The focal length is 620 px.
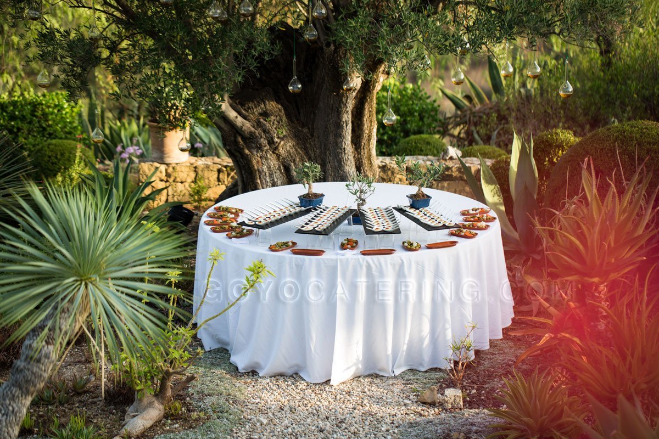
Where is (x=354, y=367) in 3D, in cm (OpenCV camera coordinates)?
(16, 96, 398)

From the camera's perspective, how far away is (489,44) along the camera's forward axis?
521cm

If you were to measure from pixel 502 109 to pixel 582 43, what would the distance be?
6630 mm

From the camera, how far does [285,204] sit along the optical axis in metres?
5.07

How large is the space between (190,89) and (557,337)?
350 centimetres

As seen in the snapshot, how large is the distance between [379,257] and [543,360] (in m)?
1.50

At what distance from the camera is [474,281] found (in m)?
4.19

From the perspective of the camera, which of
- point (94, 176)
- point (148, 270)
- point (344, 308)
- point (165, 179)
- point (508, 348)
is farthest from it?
point (165, 179)

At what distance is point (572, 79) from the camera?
1106 centimetres

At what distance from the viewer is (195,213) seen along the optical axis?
8.43 metres

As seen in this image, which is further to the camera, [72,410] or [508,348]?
[508,348]

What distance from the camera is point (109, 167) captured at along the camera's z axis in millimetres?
9094

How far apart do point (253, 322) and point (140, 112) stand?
36.3ft

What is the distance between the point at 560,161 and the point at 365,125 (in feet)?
7.28

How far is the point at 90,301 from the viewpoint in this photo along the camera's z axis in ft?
9.51

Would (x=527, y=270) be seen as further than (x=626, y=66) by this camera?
No

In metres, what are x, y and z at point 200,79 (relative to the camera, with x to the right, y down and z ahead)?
(-1.05, -1.14, 5.00)

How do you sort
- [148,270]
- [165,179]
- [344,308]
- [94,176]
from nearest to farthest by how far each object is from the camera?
[148,270]
[344,308]
[94,176]
[165,179]

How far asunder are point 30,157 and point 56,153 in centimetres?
33

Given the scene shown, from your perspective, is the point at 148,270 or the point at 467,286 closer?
the point at 148,270

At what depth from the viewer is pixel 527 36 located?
491 centimetres

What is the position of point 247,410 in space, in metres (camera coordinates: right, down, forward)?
(-0.49, 1.14, 3.66)

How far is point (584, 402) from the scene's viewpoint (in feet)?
11.5
